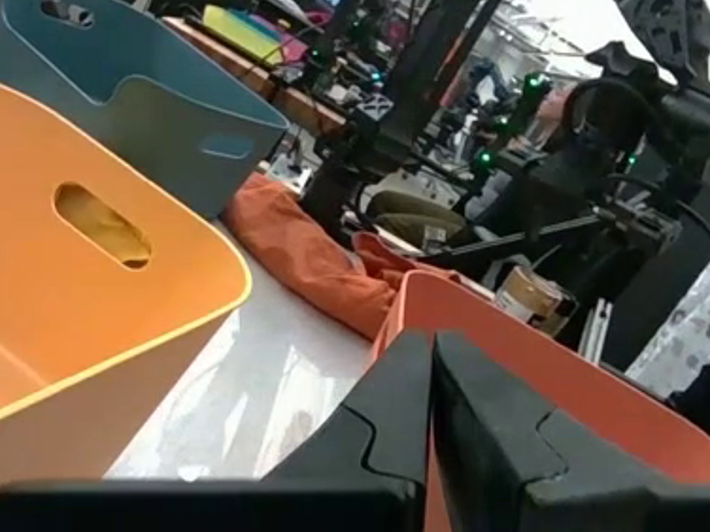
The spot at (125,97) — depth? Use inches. 18
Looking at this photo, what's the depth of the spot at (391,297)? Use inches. 22
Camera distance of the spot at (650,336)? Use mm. 3565
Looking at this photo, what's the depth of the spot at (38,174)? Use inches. 12
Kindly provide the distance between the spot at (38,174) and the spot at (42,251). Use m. 0.04
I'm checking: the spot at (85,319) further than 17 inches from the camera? No.
